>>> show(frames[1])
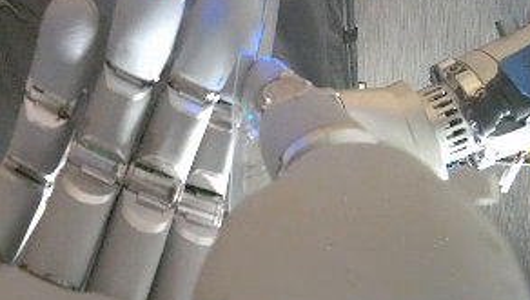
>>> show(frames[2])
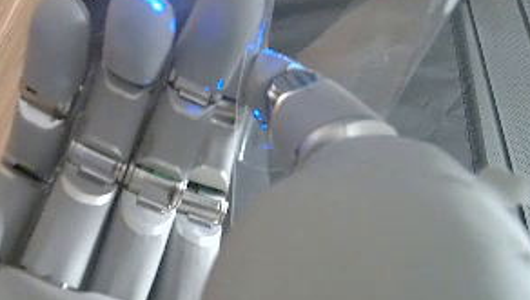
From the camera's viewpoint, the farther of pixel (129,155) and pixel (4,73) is pixel (4,73).
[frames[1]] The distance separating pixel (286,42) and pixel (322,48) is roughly 13 cm.
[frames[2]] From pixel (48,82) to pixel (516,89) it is 204 cm.
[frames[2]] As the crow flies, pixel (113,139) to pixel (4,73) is 52 cm.
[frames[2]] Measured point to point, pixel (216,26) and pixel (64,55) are 4 cm apart.
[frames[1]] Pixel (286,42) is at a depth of 96 cm.
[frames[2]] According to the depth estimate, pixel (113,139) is 10 cm from the camera.
